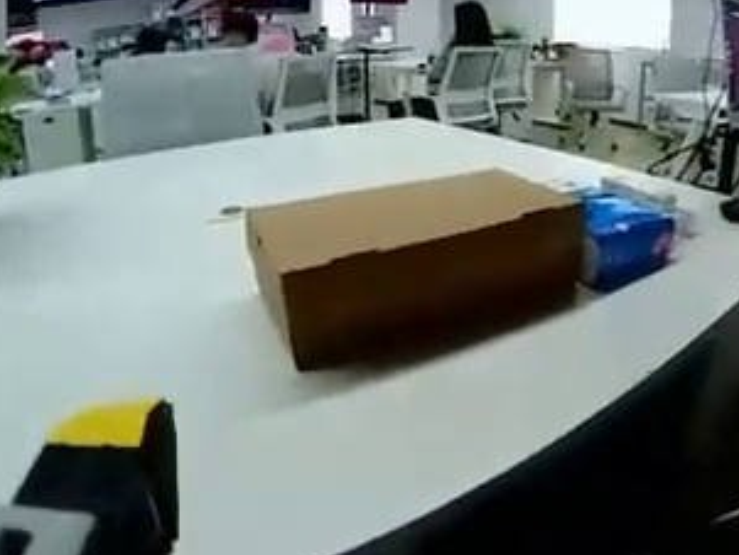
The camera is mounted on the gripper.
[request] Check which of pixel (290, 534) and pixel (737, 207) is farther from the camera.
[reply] Pixel (737, 207)
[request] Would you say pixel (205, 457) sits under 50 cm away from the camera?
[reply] Yes
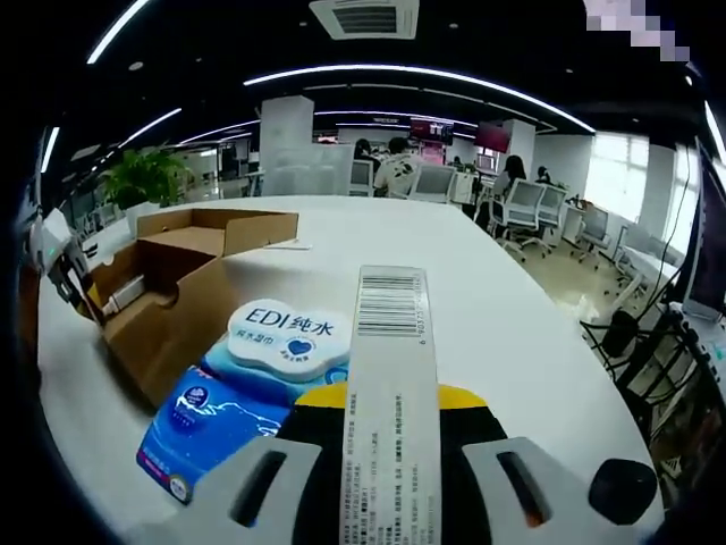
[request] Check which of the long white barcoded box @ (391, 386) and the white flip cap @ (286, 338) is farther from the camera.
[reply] The white flip cap
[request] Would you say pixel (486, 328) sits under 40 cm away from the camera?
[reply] Yes
